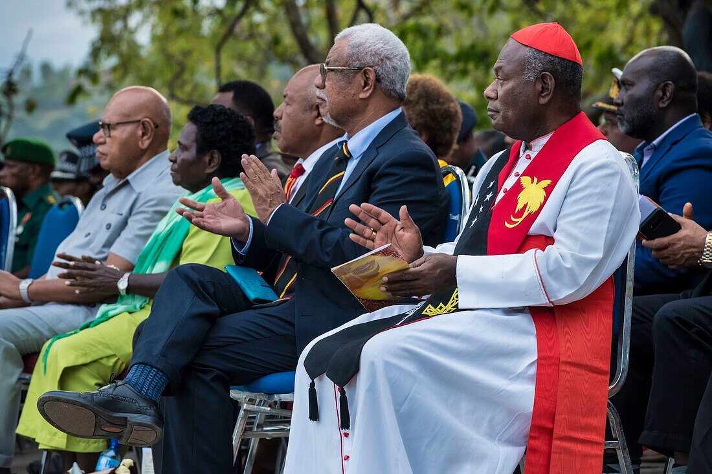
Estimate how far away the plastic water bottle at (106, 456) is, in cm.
853.1
